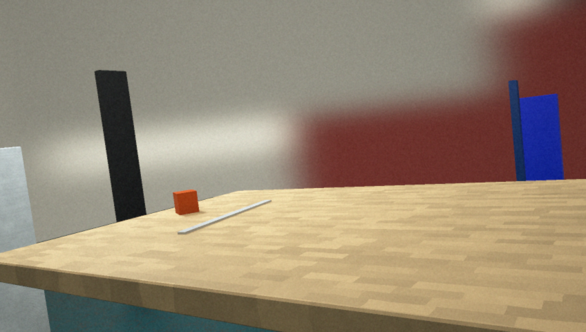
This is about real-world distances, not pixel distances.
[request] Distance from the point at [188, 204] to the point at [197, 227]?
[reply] roughly 188 millimetres
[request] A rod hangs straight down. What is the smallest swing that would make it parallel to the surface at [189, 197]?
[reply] roughly 0 degrees
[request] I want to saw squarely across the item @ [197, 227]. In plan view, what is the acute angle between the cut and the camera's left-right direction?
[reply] roughly 27 degrees
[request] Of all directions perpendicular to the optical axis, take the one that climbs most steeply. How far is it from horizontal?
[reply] roughly 86 degrees
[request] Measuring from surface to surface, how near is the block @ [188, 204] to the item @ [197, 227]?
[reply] roughly 101 millimetres
